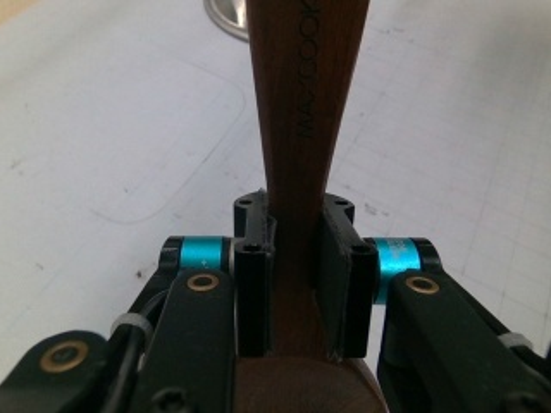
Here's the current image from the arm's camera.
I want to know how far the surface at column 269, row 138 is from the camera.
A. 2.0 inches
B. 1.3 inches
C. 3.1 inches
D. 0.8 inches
C. 3.1 inches
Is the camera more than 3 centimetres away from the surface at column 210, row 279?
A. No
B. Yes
B. Yes
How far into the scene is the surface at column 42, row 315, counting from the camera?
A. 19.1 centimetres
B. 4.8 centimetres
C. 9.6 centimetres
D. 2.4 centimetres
A. 19.1 centimetres
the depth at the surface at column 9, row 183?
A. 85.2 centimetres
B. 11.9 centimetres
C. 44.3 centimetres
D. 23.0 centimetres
D. 23.0 centimetres
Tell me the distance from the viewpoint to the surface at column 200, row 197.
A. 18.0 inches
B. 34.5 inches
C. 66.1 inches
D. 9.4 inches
D. 9.4 inches
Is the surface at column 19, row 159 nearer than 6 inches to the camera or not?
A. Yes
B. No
B. No
